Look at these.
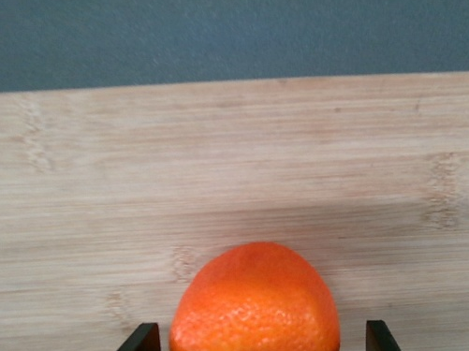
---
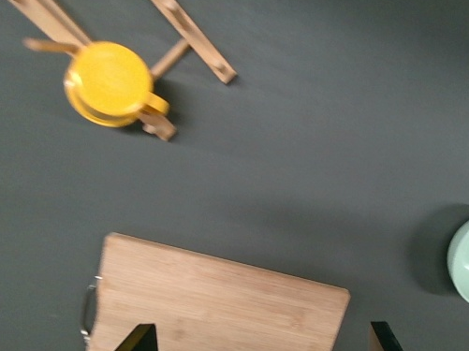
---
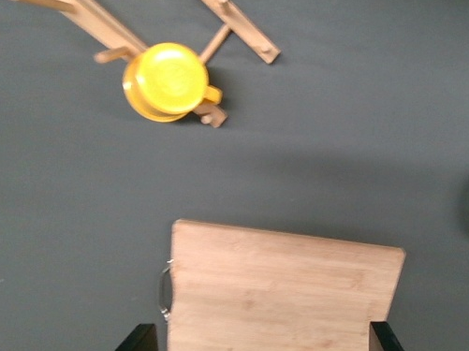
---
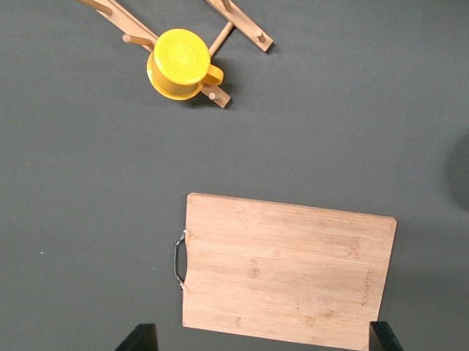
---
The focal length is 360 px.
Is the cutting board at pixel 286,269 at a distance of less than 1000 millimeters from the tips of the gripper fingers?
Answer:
Yes
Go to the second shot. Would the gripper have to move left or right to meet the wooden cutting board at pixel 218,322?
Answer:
Left
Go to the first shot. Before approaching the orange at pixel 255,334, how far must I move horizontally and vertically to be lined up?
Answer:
Left: 0 millimeters and up: 24 millimeters
